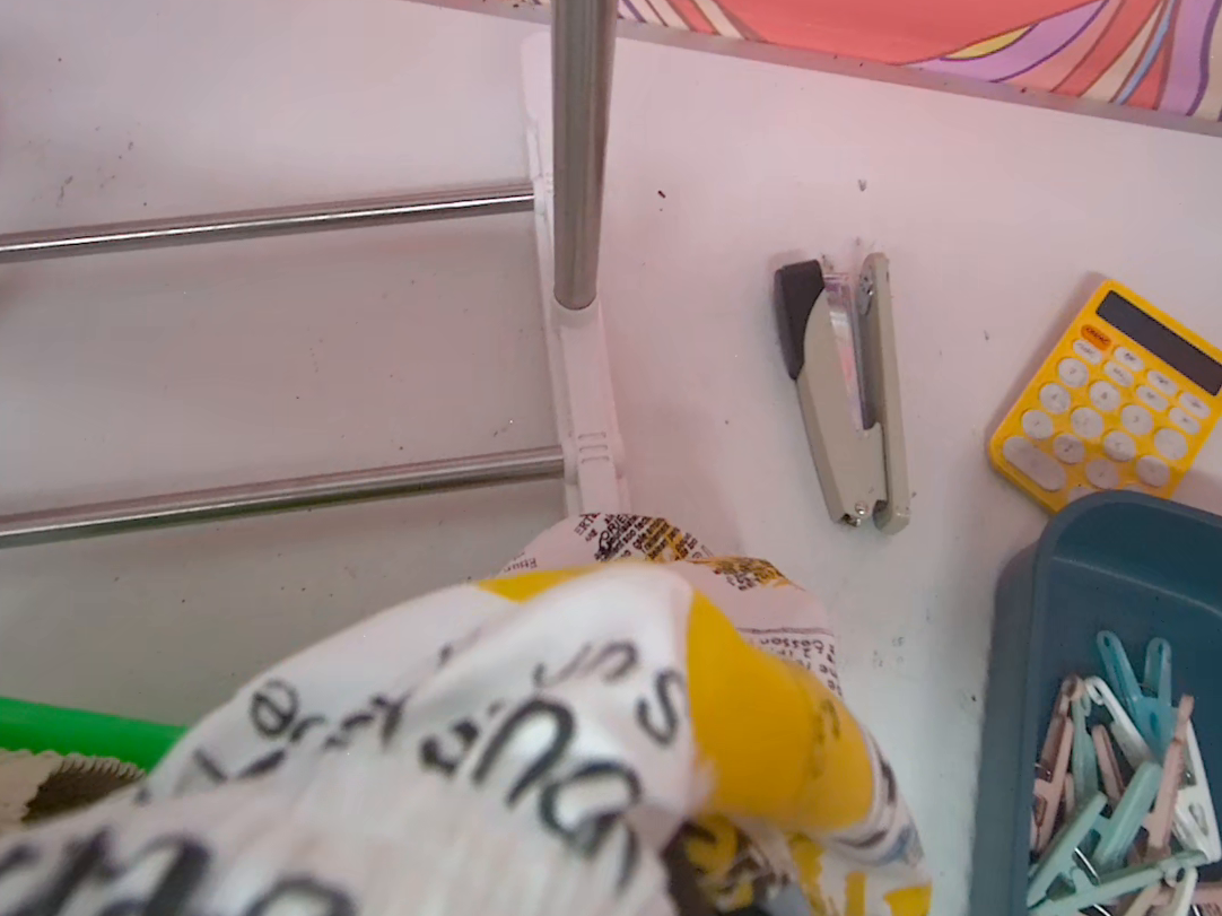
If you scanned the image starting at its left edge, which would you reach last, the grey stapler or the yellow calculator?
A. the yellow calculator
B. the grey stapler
A.
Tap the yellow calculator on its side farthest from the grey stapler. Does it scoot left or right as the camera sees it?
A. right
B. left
B.
